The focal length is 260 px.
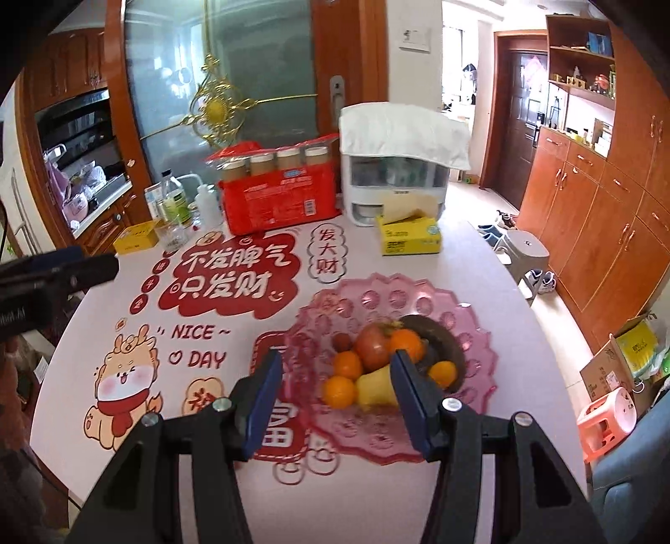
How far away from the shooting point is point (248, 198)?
0.56 meters

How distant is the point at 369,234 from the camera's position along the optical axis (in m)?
0.60

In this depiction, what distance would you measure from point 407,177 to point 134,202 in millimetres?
1911

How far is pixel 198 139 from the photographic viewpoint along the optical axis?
607 mm

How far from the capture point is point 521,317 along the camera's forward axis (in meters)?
0.40

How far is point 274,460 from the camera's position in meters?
0.26

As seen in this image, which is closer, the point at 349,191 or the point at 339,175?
the point at 349,191

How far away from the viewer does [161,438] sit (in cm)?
5.3

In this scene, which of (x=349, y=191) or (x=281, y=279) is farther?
(x=349, y=191)

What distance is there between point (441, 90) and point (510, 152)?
2.59 m

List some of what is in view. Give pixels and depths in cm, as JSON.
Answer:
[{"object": "plate", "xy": [377, 293], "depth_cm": 39.5}]

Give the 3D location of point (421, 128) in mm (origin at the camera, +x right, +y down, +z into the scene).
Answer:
(183, -340, 444)

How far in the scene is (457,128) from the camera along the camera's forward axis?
17.34 inches

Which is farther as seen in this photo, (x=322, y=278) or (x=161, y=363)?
(x=322, y=278)

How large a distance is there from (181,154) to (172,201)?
0.17 metres

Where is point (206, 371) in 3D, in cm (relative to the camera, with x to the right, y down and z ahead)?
(-20.6, 13.3, 35.6)

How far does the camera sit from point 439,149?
45.8 cm

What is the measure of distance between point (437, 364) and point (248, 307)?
33.6 cm
